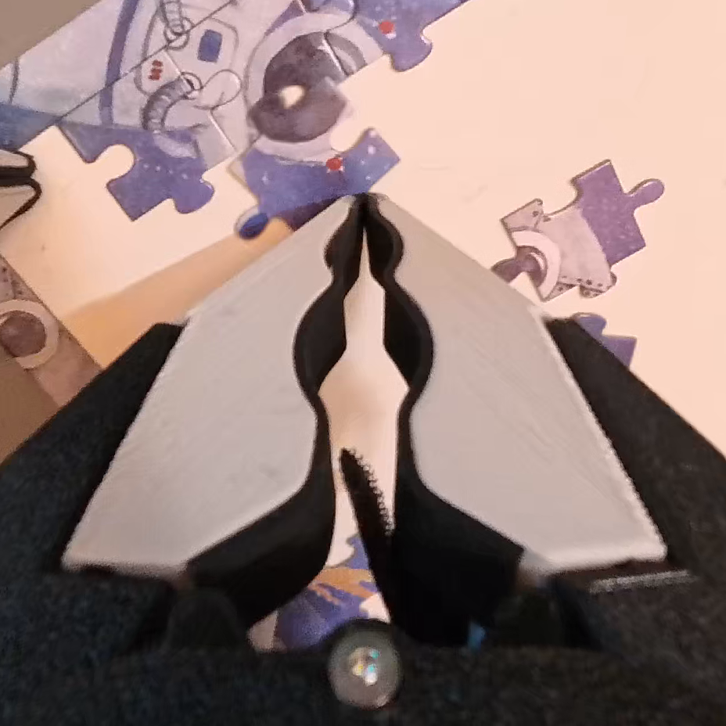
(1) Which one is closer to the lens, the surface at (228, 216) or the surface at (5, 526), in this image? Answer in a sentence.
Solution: Pretty sure it's the surface at (5, 526).
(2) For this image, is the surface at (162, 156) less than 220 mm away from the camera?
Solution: Yes.
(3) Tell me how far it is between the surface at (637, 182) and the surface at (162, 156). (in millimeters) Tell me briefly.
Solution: 120 mm
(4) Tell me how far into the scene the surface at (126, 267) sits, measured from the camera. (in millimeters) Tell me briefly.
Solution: Approximately 154 mm.
